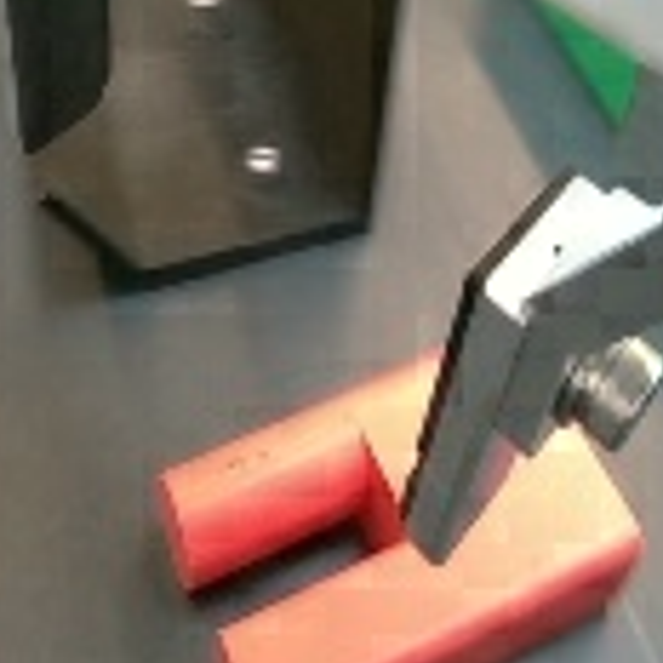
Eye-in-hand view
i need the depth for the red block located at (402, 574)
Roughly 209 millimetres from the viewpoint.

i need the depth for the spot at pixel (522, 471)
Roughly 228 millimetres from the viewpoint.

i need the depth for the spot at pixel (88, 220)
Roughly 259 millimetres from the viewpoint.

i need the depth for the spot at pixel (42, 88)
Roughly 160 millimetres from the viewpoint.

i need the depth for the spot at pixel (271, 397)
Roughly 263 millimetres from the viewpoint.

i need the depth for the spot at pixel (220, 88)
Roughly 326 millimetres from the viewpoint.

